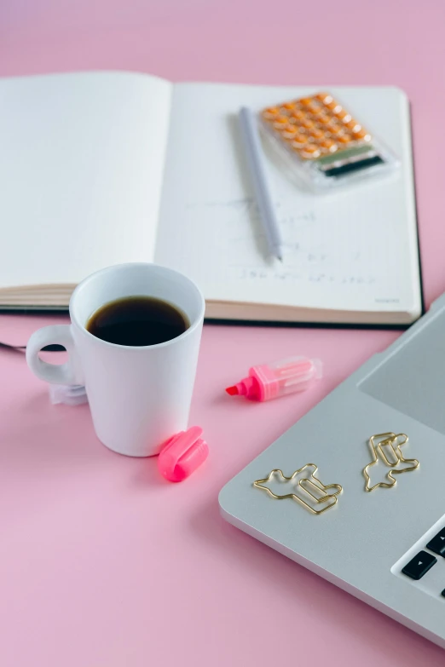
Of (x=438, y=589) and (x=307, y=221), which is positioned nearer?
(x=438, y=589)

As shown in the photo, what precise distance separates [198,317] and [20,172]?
1.15ft

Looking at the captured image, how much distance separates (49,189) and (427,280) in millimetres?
374

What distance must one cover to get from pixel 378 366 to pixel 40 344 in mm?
268

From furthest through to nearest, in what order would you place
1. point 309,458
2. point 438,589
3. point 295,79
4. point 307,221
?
point 295,79 → point 307,221 → point 309,458 → point 438,589

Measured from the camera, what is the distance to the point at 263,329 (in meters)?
0.69

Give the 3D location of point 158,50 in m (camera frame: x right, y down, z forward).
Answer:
(-0.09, -0.39, 1.09)

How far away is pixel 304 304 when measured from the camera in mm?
684

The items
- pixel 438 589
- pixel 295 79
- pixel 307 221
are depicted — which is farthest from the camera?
pixel 295 79

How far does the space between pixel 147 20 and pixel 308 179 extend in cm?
49

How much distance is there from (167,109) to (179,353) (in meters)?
0.47

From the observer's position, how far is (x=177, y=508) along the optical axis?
54 cm

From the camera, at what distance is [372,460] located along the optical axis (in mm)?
545

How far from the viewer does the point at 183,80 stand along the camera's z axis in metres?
1.02

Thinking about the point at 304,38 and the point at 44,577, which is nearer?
the point at 44,577

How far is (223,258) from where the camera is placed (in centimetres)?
72

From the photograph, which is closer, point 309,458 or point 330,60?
point 309,458

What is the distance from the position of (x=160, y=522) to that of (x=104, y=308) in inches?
6.0

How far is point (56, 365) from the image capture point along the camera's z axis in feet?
1.85

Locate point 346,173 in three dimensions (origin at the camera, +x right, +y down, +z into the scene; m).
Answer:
(0.13, -0.17, 0.81)

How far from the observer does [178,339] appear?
497 millimetres

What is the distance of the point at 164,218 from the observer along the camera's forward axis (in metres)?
0.76

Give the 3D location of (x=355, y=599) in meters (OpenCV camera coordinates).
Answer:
(0.08, 0.16, 0.48)
